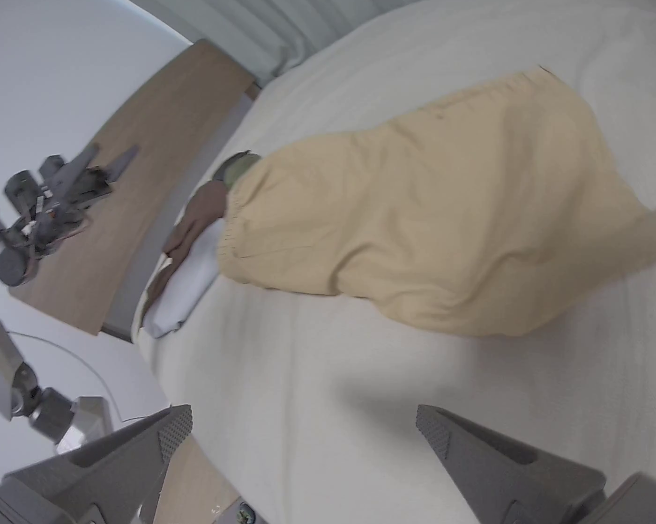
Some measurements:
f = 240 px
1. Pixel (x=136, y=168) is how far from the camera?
About 30.2 inches.
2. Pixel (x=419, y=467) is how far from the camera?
About 4.7 inches.
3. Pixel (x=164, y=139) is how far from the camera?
About 33.6 inches.
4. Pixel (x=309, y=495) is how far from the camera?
About 5.6 inches.
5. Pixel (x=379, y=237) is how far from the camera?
About 7.3 inches.
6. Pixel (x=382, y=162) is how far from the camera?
About 9.6 inches.
